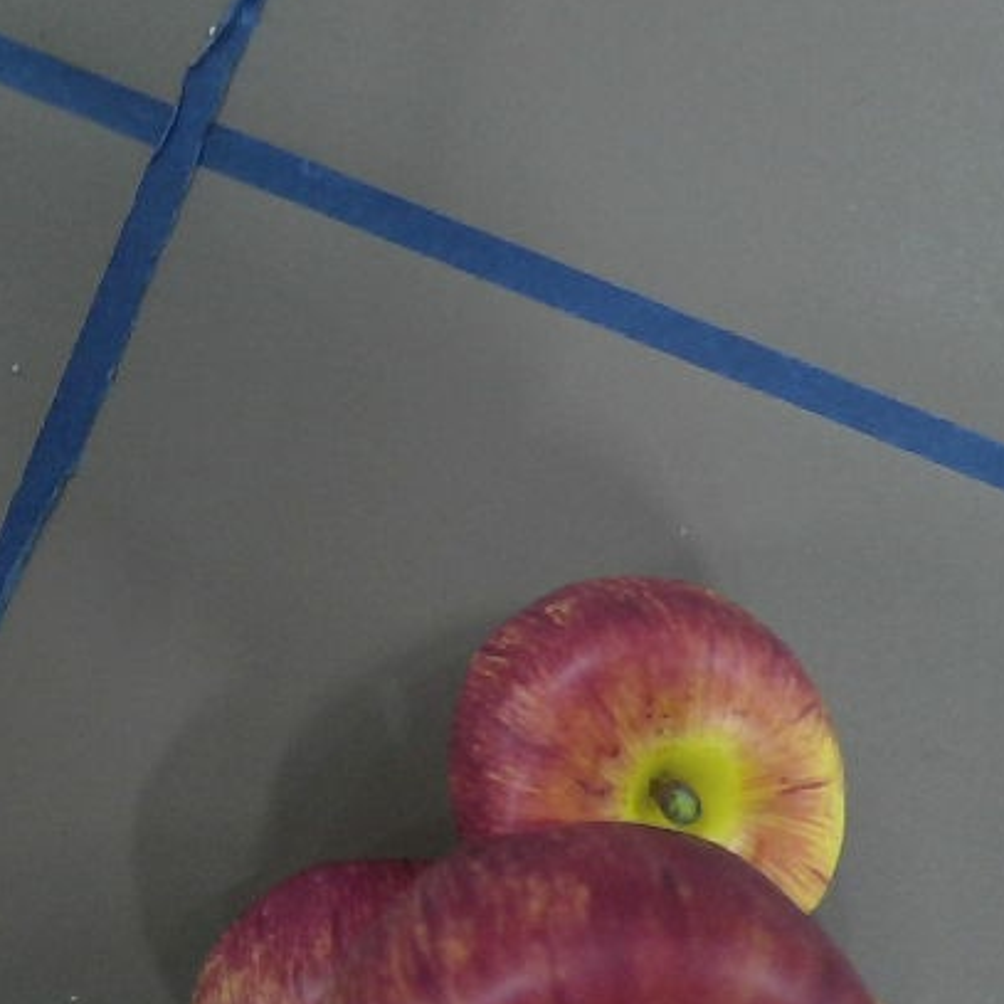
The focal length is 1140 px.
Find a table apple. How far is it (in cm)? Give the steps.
Position in the image: (654, 736)
Edge pixels: (465, 684), (843, 769)
Apparent size = √((843 − 465)² + (769 − 684)²) = 387 px
Real size ≈ 6.8 cm
Depth = focal length × real size / apparent size = 1140 × 6.8 / 387 = 20.0 cm
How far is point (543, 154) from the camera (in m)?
0.253
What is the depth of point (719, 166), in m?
0.256
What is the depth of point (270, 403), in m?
0.248
